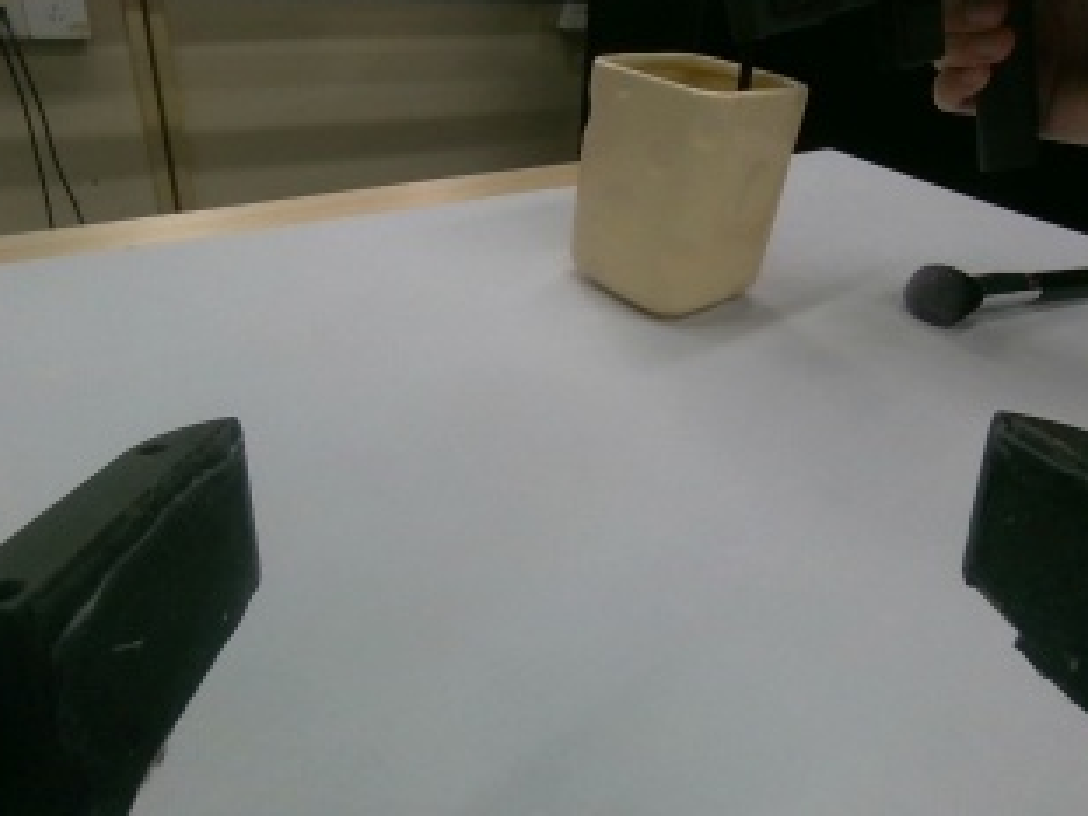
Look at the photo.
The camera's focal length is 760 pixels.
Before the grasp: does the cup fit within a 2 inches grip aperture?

no

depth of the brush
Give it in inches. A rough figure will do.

16

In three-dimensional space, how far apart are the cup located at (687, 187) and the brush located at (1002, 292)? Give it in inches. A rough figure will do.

8

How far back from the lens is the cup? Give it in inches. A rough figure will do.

13

